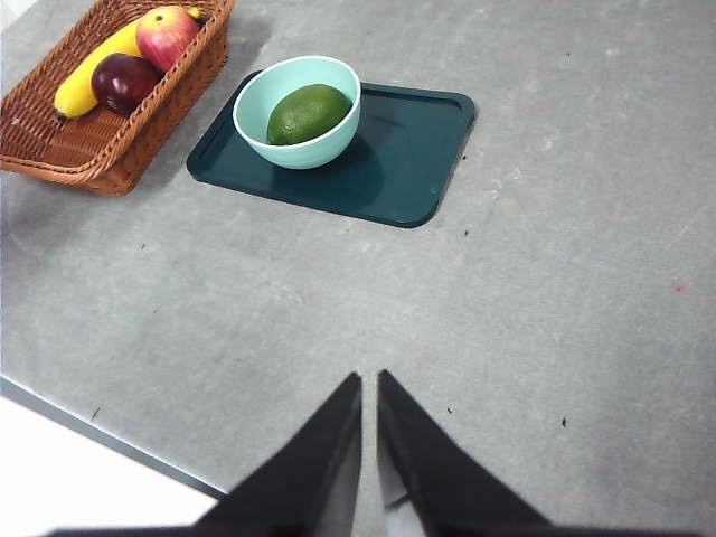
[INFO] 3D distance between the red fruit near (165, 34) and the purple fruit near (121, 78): 7 centimetres
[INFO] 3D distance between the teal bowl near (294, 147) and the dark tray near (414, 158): 12 centimetres
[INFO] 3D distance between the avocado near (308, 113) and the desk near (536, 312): 26 centimetres
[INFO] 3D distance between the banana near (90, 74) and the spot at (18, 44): 29 centimetres
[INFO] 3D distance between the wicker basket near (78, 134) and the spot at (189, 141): 13 centimetres
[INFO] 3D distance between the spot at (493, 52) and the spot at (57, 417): 53 centimetres
